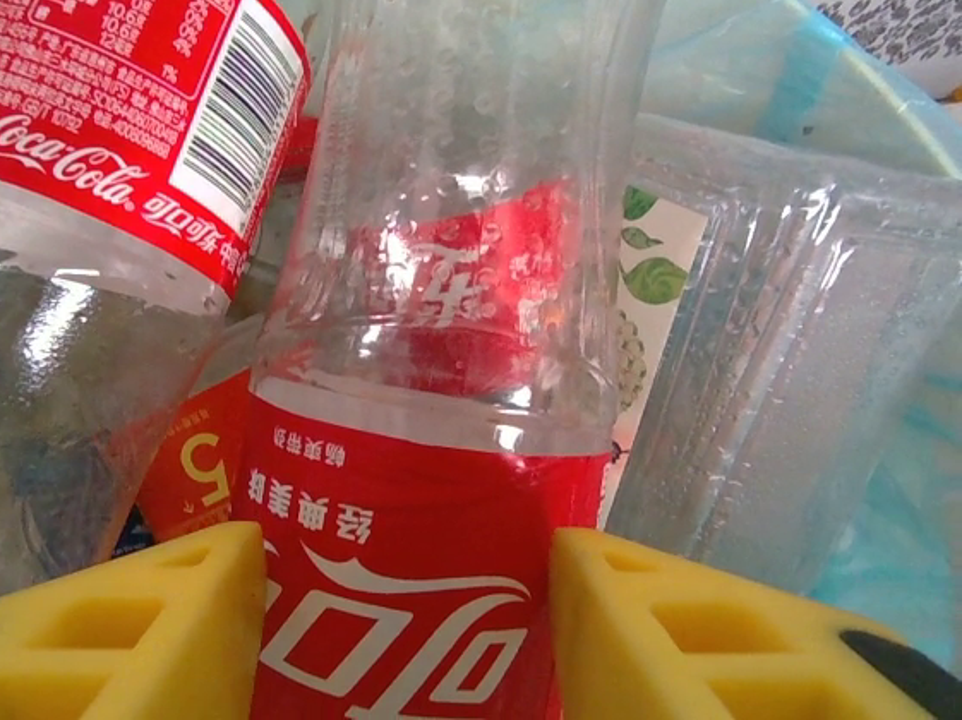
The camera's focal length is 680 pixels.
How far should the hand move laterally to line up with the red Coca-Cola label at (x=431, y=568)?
About 3 millimetres right, I think.
